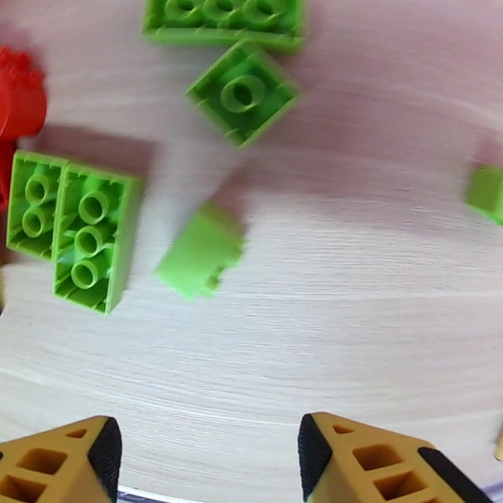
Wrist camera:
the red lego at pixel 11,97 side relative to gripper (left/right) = left
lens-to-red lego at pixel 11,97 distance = 12.5 cm
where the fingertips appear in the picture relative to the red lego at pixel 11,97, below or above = below
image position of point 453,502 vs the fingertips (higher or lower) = lower
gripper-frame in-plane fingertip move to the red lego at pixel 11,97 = left: 9.0 cm and up: 9.3 cm
